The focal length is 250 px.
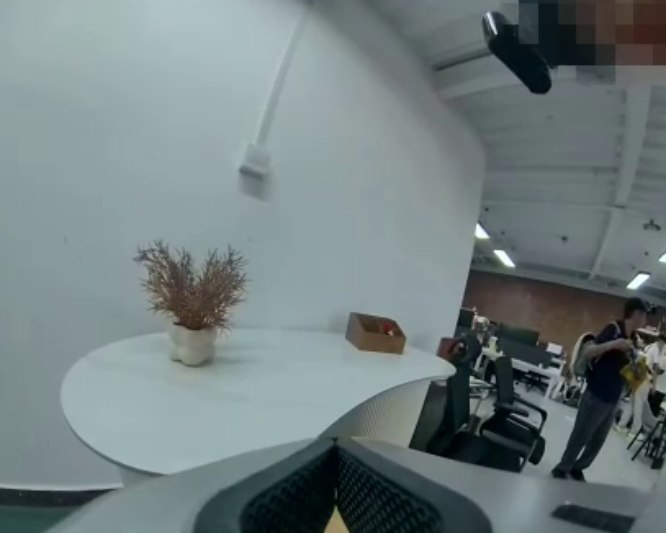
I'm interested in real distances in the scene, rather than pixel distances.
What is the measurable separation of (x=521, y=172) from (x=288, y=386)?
10.568 ft

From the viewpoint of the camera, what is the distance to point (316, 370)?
588mm

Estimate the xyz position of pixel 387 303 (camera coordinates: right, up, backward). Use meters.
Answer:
(0.311, -0.206, -1.385)

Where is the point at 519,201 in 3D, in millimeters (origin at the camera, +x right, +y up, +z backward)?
(2517, 979, -2953)

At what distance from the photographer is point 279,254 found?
0.94 m

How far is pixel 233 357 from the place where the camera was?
561 mm

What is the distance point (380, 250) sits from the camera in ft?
4.27

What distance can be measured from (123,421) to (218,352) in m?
0.34

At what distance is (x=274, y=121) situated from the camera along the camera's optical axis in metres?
0.88

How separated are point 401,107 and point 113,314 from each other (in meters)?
1.65

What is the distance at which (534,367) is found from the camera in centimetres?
270.9

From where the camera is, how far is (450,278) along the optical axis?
1.89m

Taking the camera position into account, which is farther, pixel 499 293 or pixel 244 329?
pixel 499 293

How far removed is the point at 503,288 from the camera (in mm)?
5125

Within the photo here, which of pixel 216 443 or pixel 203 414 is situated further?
pixel 203 414

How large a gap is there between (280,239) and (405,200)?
81.5 centimetres

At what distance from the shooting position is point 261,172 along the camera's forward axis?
832 millimetres

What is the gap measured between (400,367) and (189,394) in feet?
2.10

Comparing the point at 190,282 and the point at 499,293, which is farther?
the point at 499,293

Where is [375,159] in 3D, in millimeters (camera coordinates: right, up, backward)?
(210, 543, -1225)

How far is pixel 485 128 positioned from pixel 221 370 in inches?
105.95

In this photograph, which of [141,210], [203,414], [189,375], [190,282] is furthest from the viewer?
[141,210]

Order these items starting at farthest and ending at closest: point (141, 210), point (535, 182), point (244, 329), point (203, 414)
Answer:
point (535, 182) > point (244, 329) > point (141, 210) > point (203, 414)
